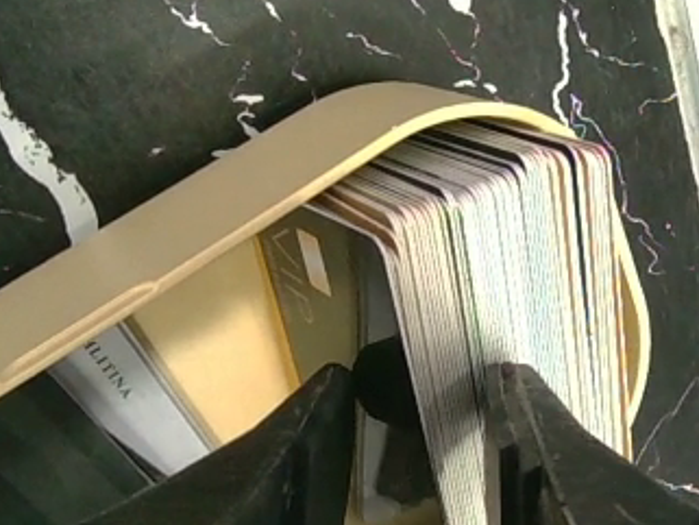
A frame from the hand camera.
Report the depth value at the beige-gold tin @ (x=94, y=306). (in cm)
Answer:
Around 13.7cm.
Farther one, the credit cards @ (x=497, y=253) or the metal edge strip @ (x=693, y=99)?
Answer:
The farther one is the metal edge strip.
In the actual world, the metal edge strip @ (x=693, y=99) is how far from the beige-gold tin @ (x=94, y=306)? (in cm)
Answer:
Close to 17.1cm.
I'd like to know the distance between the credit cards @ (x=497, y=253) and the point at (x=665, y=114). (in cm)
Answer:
I'd say 11.0cm.
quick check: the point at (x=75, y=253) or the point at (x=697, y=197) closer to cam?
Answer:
The point at (x=75, y=253).
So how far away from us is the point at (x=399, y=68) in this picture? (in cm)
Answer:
It's roughly 18.8cm from the lens.
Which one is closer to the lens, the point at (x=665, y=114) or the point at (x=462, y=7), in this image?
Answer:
Going with the point at (x=462, y=7).
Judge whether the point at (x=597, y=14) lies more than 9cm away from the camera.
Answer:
yes
